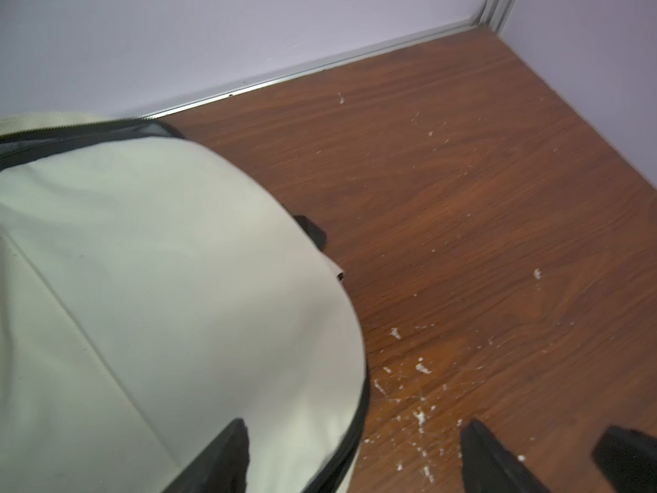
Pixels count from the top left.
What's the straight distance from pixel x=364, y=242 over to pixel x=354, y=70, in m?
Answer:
0.263 metres
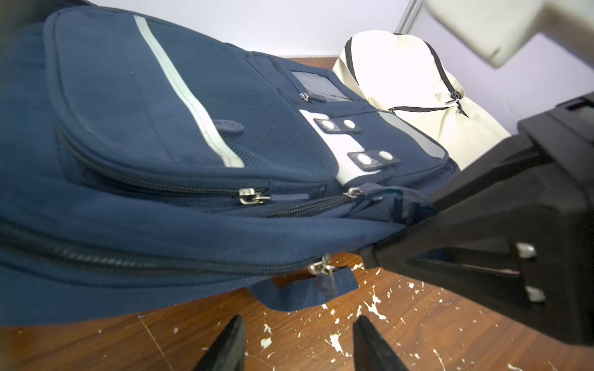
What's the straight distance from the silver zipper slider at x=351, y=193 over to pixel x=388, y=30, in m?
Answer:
0.677 metres
